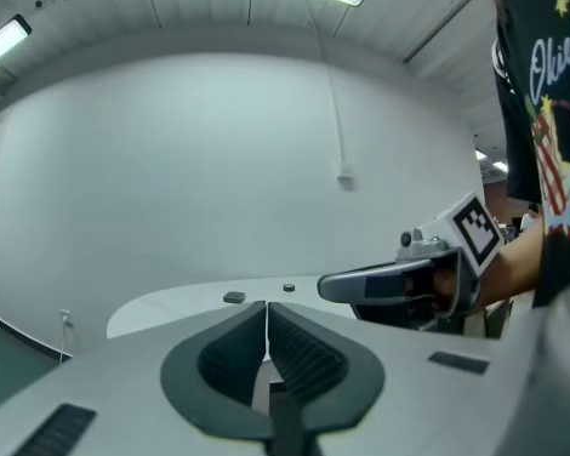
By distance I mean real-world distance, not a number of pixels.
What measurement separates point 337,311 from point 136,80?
67.17 inches

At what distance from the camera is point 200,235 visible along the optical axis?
0.878m

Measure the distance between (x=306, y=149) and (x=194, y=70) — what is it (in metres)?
0.904

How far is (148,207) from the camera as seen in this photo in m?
0.814

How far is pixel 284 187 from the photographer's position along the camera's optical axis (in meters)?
0.971

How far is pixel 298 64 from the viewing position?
995 millimetres

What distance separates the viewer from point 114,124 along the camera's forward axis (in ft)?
2.425

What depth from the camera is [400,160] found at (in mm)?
1160

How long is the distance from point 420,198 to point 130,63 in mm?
2353

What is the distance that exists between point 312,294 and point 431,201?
4.019 ft

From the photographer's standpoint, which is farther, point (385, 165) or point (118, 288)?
point (385, 165)

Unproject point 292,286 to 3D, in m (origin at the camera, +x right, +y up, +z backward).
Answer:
(0.035, -0.249, -0.762)

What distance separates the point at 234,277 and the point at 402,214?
114.0 centimetres

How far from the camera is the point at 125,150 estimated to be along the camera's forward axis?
2.524 ft

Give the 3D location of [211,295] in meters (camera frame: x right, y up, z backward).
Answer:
(-0.281, -0.268, -0.663)

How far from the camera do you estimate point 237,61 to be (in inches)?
35.47

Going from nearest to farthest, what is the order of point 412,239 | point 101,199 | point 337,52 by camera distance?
point 412,239 < point 101,199 < point 337,52

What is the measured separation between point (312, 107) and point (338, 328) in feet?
4.070

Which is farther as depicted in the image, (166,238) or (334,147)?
(334,147)

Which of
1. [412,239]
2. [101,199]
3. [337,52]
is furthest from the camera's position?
[337,52]

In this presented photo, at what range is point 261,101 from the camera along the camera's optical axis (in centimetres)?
93.9

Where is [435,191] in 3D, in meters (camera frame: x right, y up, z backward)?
(1.221, 0.270, -1.248)

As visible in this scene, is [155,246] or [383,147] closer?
[155,246]
